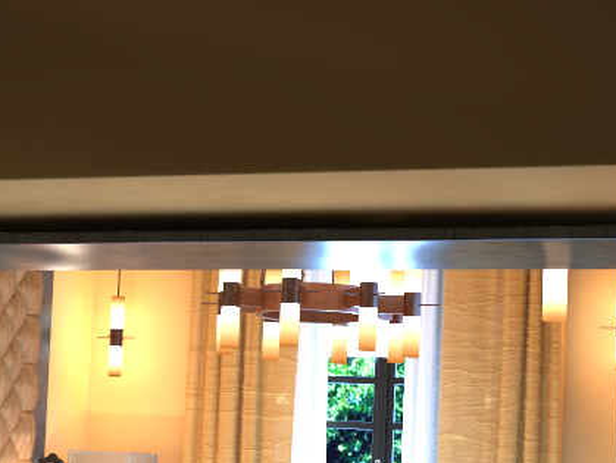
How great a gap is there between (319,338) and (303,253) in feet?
13.3

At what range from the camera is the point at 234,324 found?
6.22 metres

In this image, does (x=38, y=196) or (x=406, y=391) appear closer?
(x=38, y=196)

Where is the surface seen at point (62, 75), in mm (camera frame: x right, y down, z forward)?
(-703, -442, 3797)

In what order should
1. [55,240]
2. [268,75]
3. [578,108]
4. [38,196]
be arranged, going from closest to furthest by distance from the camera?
[578,108] → [268,75] → [38,196] → [55,240]

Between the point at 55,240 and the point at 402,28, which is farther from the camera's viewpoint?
the point at 55,240

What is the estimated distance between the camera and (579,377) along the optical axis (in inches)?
313

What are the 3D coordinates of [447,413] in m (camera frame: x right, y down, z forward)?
(0.86, 1.12, 7.97)

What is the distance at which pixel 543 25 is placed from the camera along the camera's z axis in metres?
3.45

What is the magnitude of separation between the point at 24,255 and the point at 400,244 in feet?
4.55

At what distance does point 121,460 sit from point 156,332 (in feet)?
3.63

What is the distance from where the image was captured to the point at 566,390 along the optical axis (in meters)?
7.96

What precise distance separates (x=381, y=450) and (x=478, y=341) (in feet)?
3.36

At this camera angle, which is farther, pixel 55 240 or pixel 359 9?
pixel 55 240

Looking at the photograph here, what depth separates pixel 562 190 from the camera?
364 cm

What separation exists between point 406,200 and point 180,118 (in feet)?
2.32

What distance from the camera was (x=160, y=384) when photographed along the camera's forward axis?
8665mm

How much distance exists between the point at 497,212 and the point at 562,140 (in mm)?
632

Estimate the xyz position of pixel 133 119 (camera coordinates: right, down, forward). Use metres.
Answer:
(-0.49, -0.31, 3.71)

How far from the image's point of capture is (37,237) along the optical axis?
14.3 ft

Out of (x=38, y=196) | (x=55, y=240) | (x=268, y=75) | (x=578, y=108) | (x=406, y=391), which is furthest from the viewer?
(x=406, y=391)

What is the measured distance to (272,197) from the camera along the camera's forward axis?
3893 millimetres

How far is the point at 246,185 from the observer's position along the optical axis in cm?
374
